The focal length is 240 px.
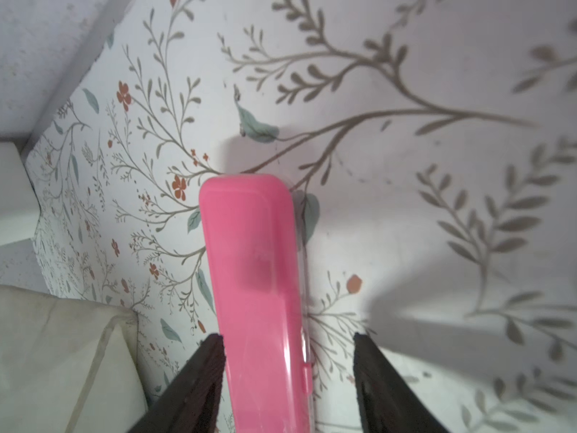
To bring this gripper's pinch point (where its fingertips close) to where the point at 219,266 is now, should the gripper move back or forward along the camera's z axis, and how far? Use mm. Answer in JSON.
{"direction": "forward", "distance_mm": 23}

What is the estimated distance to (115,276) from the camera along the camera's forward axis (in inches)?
10.50

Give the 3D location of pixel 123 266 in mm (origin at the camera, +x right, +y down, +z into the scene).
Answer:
(-167, 47, 245)

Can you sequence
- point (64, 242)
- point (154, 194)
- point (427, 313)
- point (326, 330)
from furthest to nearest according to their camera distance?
point (64, 242)
point (154, 194)
point (326, 330)
point (427, 313)

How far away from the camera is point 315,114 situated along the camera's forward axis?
0.300 ft

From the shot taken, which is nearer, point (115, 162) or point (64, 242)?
point (115, 162)

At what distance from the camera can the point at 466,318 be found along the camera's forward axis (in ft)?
0.257

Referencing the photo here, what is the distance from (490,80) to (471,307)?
6.2cm

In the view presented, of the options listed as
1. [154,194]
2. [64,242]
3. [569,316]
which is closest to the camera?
[569,316]

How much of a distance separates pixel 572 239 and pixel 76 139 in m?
0.344

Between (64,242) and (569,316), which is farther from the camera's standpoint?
(64,242)

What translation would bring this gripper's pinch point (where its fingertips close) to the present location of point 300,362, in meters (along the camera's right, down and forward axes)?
(0.005, 0.012, 0.014)

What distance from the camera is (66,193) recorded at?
0.301 meters

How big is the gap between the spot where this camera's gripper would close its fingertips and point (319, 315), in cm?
2.3

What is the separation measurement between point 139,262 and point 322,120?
20.9 centimetres

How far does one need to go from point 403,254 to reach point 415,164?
0.029 m

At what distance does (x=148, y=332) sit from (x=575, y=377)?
29.3 cm

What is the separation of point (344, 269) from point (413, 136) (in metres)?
0.052

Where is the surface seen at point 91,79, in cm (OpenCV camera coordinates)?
(-15.7, -10.2, 19.1)

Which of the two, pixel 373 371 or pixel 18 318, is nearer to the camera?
pixel 373 371

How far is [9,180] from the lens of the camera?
384 millimetres

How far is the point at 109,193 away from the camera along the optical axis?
0.223 meters

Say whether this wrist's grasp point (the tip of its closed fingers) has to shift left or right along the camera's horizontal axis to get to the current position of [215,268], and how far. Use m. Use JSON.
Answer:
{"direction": "left", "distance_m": 0.037}

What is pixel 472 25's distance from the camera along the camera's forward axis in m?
0.061

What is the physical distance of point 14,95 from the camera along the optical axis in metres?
0.293

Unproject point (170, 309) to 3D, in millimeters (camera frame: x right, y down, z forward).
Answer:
(-99, 72, 204)

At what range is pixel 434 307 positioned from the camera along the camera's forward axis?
0.272 ft
